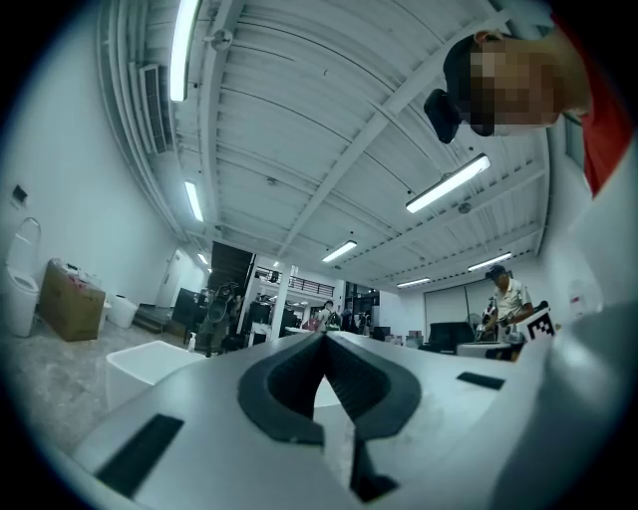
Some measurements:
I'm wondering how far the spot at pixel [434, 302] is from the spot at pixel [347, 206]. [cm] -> 564.1 centimetres
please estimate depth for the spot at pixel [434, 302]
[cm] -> 516.7 centimetres
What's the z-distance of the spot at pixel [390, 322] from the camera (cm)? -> 602.0 centimetres
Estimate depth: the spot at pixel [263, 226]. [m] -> 3.369 metres
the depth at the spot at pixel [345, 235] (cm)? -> 327.8 centimetres
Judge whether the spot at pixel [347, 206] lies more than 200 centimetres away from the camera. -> yep
